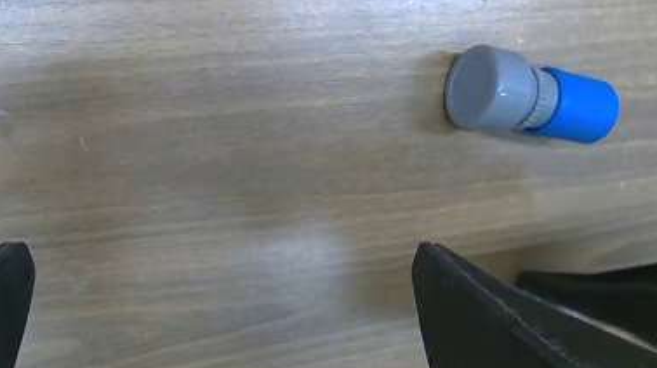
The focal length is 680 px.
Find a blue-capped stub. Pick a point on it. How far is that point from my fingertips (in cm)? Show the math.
Where the fingertips would meet: at (220, 259), depth ≈ 14.9 cm
Blue-capped stub: at (586, 113), depth ≈ 26.6 cm
Forward = object depth - fingertip depth = 26.6 - 14.9 = 11.7 cm
Right of the fingertips ≈ 13.9 cm
Down from the fingertips ≈ -4.2 cm
Distance = sqrt(forward^2 + right^2 + down^2) = sqrt(11.7^2 + 13.9^2 + (-4.2)^2) = 18.6 cm
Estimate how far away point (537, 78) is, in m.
0.259
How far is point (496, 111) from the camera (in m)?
0.250
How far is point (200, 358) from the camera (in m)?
0.267
